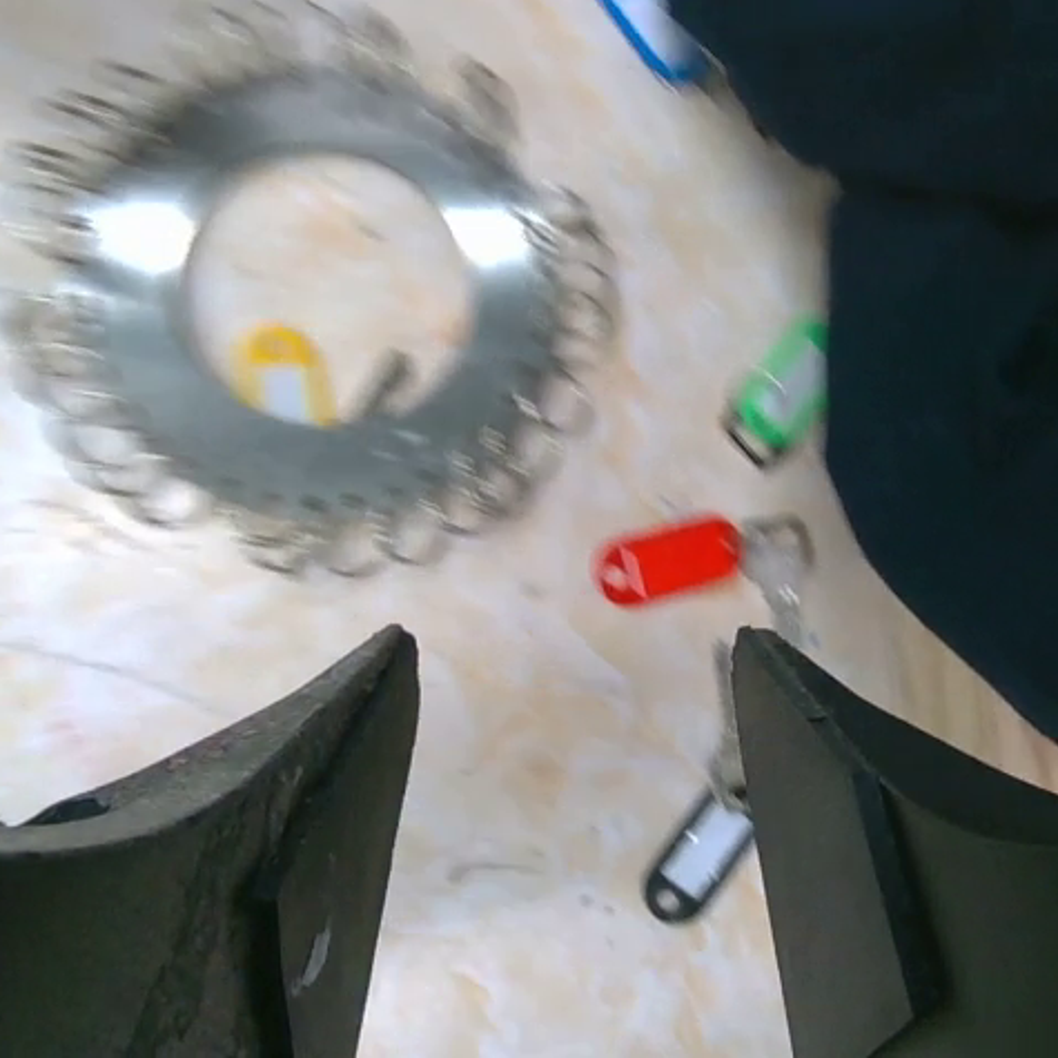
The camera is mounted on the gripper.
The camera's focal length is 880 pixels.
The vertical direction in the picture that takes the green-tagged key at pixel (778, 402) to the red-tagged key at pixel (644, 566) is down.
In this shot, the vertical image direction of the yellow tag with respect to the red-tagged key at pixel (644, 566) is up.
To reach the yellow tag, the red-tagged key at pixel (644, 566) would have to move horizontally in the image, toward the left.
